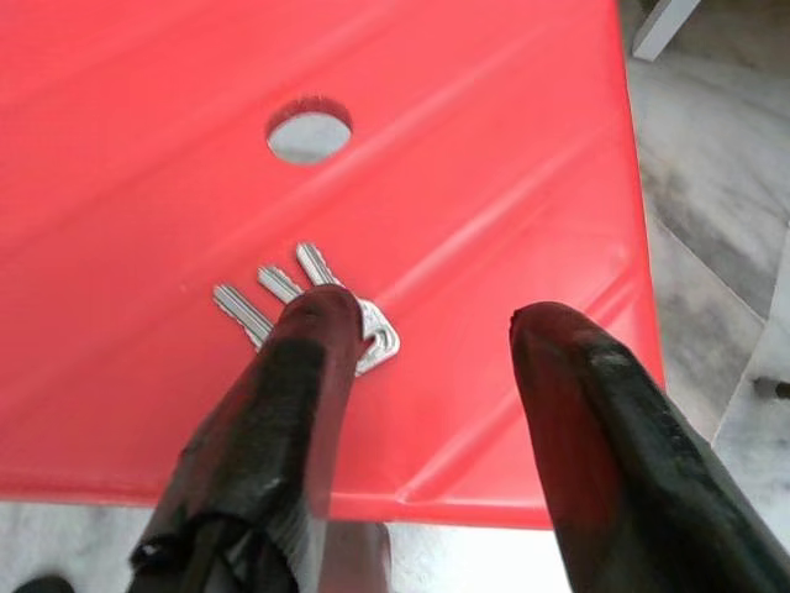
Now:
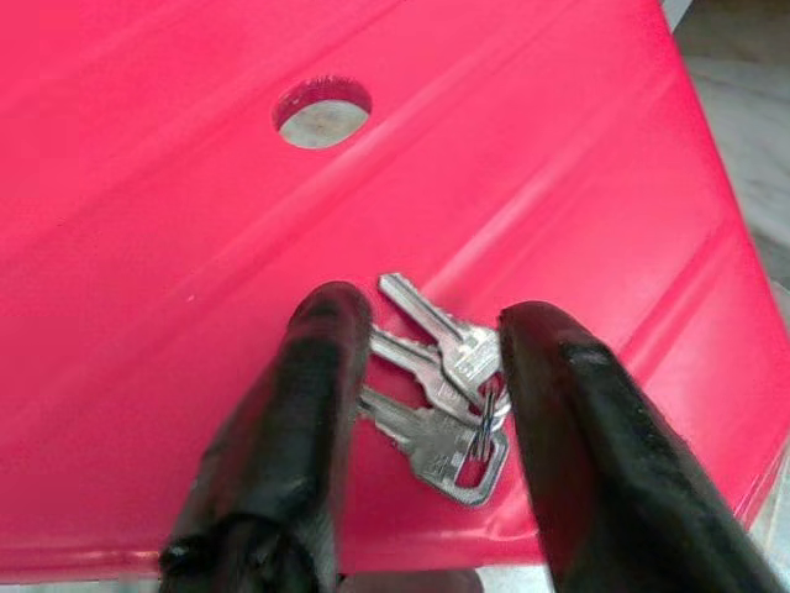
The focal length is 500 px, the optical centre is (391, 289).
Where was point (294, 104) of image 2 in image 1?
[285, 118]
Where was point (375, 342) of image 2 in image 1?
hidden
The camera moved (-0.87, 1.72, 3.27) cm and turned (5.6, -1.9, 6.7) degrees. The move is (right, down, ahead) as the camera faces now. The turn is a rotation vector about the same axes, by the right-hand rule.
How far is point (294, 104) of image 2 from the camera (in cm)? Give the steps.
Same point in image 1: (285, 118)
Lens distortion: small
Corrected for the turn = (285, 118) rotated by (-5.6, 1.9, -6.7) degrees = (289, 184)
Parallax in y = 184 - 104 = 80 px
Pixels from centre = 184 - 289 = -105 px
Depth = (focal length * move down - pixels from centre * move ahead) / parallax = (500 * 1.72 - (-105) * 3.27) / 80 = (860 - (-343.35)) / 80 = 1203.35 / 80 = 15.0 cm
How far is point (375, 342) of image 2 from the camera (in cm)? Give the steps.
Same point in image 1: hidden, so can't triangulate
Depth by eye ≈ 12.1 cm
